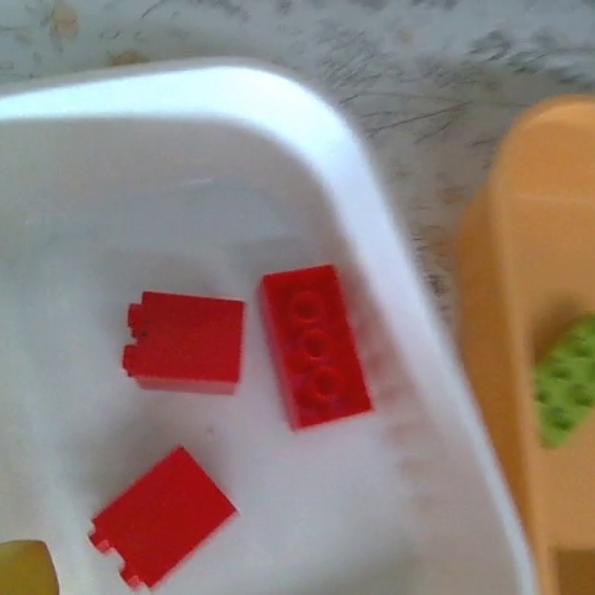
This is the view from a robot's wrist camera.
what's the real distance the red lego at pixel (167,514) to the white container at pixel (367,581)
Close to 0.091 metres.
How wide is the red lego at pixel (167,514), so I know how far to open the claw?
Looks like 0.037 metres.
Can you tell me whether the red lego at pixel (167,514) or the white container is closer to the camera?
The red lego is in front.
